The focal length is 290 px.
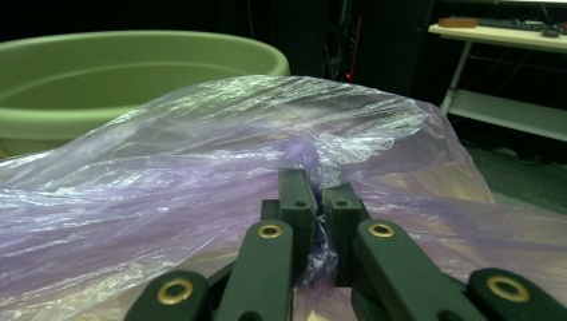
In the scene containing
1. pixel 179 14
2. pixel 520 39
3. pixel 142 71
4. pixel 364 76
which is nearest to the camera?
pixel 142 71

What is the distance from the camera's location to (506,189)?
1.482 metres

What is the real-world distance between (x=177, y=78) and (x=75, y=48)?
9.0 cm

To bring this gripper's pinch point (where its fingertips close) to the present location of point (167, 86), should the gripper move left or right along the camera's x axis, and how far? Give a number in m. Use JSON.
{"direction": "left", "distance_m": 0.132}

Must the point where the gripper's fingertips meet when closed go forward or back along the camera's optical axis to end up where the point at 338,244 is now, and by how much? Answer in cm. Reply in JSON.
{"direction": "back", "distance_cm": 3.1}

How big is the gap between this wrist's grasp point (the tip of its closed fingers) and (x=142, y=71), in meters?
0.261

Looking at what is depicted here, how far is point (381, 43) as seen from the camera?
67.03 inches

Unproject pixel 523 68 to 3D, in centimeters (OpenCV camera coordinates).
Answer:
(129.2, -49.2, 154.9)

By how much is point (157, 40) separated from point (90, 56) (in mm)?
62

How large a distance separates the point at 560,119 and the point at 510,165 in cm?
32.6

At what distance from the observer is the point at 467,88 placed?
172.1cm

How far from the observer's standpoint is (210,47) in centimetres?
29.2

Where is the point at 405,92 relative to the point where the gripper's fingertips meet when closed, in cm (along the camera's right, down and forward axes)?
(66.9, -37.9, 148.5)

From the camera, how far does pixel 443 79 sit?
65.77 inches

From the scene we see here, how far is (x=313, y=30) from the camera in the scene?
58.53 inches

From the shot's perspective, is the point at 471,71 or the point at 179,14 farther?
the point at 471,71

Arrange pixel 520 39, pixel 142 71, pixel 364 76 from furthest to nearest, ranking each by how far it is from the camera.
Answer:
pixel 364 76, pixel 520 39, pixel 142 71

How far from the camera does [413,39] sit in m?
1.478

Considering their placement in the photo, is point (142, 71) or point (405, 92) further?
point (405, 92)

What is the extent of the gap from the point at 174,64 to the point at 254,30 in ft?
4.642

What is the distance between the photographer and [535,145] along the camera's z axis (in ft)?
5.567

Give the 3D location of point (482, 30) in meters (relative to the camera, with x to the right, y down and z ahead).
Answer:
(0.876, -0.574, 1.269)

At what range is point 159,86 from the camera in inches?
12.18

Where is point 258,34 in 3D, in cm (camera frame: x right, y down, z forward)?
(-13.3, -70.0, 160.6)

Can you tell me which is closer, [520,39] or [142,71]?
[142,71]

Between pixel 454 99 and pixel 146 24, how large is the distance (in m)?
1.678

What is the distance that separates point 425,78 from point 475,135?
0.585 m
